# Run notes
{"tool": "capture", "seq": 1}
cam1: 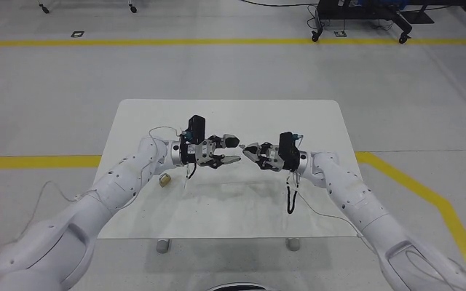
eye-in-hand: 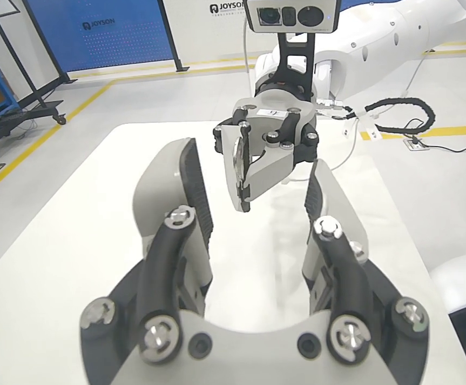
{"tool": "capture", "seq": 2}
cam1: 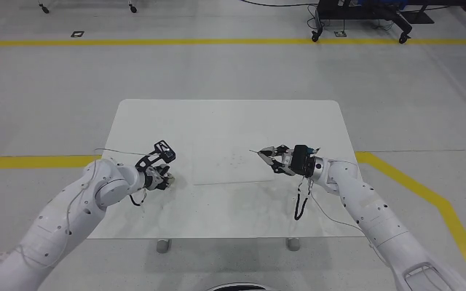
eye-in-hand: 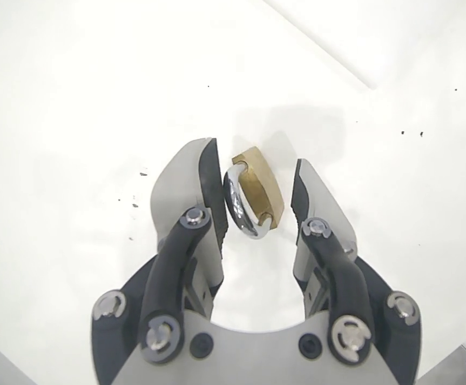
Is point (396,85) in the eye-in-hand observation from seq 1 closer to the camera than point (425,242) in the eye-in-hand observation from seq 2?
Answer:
no
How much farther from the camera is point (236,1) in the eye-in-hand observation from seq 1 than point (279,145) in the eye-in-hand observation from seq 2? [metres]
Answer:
2.40 metres
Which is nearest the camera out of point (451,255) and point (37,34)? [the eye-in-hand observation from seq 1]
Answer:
point (451,255)
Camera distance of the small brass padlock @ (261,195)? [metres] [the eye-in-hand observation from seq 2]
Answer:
0.13 metres
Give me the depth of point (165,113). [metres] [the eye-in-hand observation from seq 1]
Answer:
2.33 metres
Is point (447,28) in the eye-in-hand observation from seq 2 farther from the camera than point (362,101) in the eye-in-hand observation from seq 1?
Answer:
no
